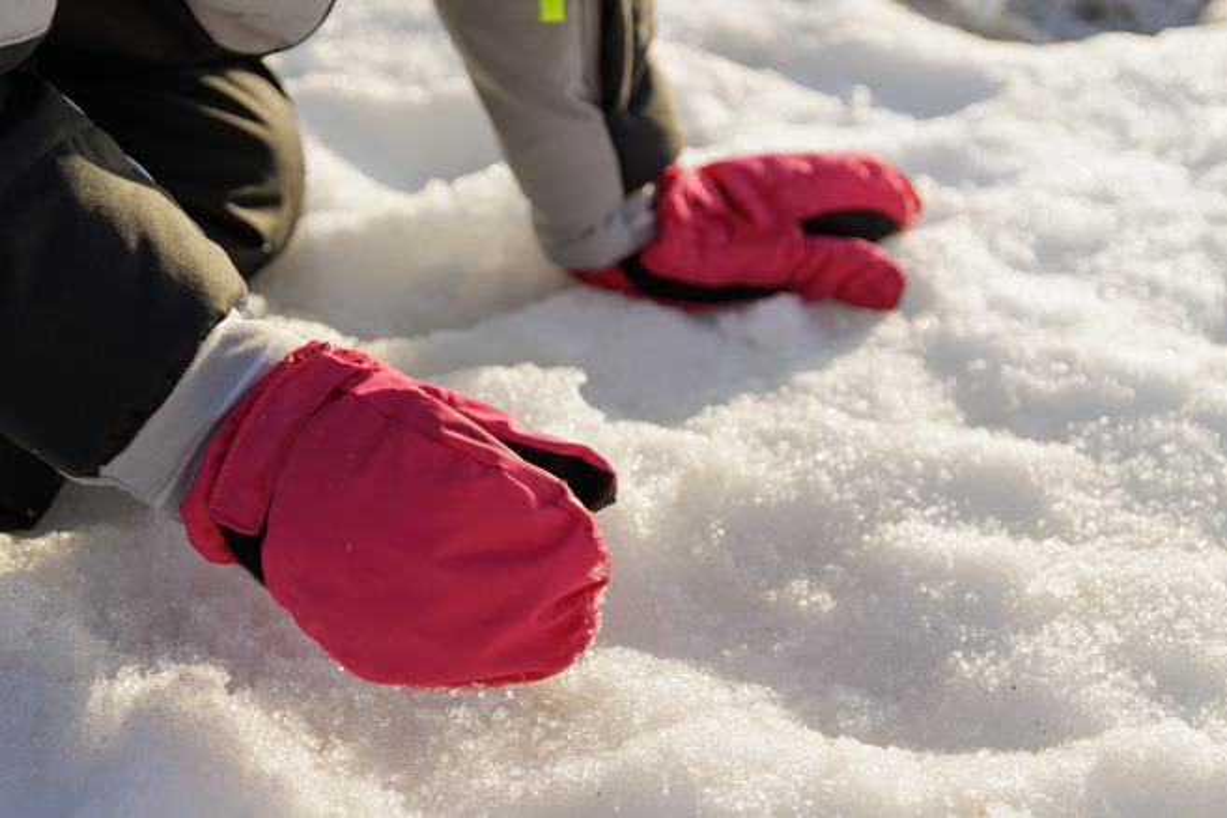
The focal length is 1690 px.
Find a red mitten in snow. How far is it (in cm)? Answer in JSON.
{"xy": [406, 523], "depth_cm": 64.3}
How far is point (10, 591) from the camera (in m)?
0.691
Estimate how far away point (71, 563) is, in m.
0.725
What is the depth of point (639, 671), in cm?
70.0
